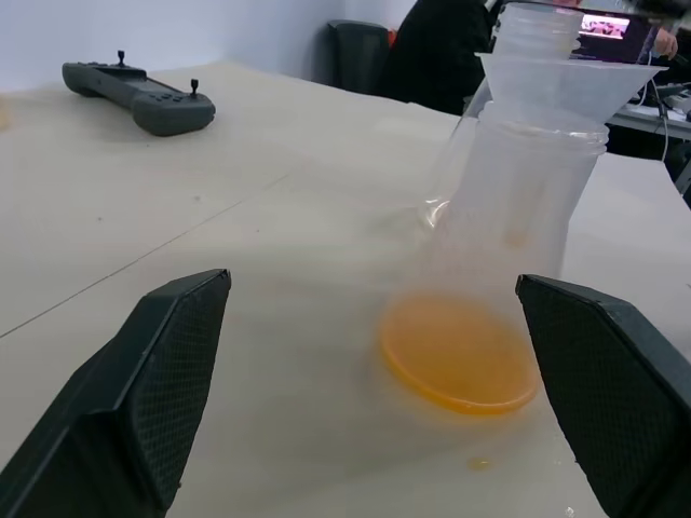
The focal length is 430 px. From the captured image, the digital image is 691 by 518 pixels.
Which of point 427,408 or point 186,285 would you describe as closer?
point 186,285

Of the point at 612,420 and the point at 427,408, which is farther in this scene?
the point at 427,408

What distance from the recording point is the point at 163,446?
65mm

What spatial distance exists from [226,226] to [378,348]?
163mm

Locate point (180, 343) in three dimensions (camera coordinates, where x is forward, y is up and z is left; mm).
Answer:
(71, -14, 27)

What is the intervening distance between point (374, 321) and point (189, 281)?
0.559 feet

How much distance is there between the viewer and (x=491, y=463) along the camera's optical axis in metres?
0.180

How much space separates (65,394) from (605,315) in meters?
0.083

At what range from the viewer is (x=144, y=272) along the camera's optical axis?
0.866ft

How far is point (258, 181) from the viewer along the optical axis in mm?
400

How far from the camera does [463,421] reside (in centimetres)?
19.7

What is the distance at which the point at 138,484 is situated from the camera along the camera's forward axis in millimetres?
61

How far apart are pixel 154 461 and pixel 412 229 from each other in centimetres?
31.6

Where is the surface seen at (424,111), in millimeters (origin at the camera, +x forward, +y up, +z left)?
(715, 253, -136)

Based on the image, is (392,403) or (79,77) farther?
(79,77)

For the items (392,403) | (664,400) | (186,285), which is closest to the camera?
(664,400)

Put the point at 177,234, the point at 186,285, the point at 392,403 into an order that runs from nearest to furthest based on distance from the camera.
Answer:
1. the point at 186,285
2. the point at 392,403
3. the point at 177,234

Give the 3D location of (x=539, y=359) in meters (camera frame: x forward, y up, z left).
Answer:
(0.093, -0.022, -0.043)

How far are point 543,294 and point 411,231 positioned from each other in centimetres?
27.1

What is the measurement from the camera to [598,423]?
0.071m

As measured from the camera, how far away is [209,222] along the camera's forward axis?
328mm

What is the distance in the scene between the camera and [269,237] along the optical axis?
320mm
